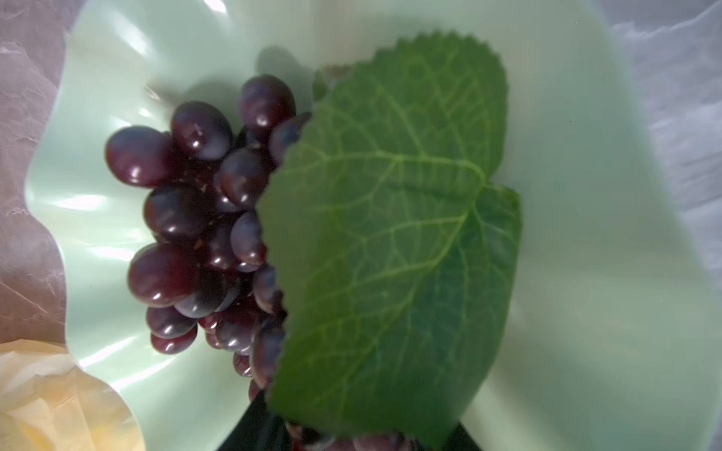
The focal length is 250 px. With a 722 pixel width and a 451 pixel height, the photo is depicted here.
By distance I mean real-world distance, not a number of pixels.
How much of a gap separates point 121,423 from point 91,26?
0.850ft

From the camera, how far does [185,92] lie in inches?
3.50

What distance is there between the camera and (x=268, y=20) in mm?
78

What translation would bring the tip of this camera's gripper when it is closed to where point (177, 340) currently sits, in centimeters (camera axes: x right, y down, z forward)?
(-7.7, -0.2, 1.4)

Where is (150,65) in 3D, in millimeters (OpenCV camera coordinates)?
(-66, -47, 82)

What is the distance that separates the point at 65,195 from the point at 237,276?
0.08 meters

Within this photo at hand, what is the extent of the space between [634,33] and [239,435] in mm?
158

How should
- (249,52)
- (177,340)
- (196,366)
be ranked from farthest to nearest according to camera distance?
(196,366) → (177,340) → (249,52)

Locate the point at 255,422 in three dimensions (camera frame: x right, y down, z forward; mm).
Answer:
(-25, 47, 64)

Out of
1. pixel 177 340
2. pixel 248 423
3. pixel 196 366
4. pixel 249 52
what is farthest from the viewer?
pixel 196 366

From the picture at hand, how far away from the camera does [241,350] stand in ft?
0.37

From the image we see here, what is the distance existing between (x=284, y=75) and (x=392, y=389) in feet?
0.31

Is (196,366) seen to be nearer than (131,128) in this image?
No

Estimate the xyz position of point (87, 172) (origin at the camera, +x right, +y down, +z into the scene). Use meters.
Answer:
(-0.106, -0.018, 0.101)

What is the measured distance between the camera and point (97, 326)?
0.411ft

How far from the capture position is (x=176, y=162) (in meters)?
0.08

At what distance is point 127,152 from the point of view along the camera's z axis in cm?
7.4

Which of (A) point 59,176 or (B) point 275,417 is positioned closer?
(B) point 275,417

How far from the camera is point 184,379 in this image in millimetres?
141

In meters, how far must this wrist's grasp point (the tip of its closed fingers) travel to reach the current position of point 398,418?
0.04

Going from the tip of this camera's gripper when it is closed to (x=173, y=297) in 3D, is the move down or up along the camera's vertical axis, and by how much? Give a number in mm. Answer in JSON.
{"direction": "up", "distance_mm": 28}

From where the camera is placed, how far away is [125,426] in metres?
0.20

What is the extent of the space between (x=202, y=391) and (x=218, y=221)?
111mm

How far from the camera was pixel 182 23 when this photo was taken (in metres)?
0.07

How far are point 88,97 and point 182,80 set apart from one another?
0.03 metres

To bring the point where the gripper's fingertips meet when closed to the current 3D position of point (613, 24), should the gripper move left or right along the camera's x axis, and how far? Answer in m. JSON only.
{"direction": "right", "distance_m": 0.083}
